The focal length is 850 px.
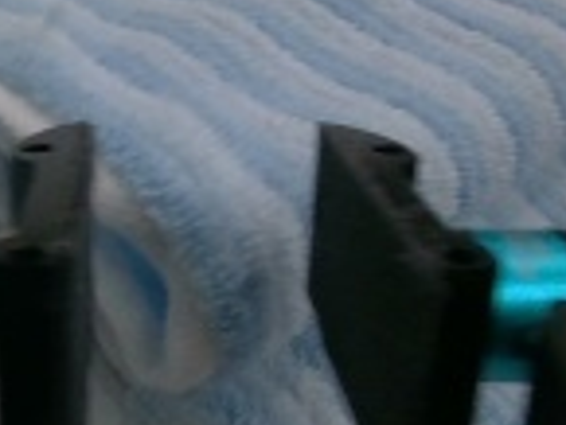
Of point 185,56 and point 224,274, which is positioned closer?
point 224,274

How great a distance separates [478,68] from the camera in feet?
0.580

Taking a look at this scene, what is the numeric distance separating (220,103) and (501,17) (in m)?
0.082

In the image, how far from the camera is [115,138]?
0.117 meters

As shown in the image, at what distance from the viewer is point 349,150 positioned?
0.098 meters

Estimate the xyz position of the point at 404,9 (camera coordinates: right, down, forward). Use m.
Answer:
(0.025, -0.043, 0.184)

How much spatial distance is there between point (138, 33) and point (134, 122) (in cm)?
4.2

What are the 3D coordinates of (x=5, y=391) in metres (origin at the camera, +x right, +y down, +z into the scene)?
(-0.024, 0.016, 0.072)

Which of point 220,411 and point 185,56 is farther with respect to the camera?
point 185,56

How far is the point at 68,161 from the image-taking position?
0.286 feet

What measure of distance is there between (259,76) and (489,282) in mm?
86

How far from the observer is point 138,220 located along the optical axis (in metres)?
0.106

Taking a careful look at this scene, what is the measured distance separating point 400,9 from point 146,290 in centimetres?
10.1

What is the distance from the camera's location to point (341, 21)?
0.576 ft

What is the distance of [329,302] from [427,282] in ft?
0.081

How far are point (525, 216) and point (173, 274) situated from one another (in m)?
0.106

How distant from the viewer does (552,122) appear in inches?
7.22

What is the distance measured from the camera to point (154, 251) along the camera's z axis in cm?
10.5

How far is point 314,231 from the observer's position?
10.8cm

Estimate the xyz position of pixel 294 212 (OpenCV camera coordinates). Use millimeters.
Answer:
(1, 0, 118)
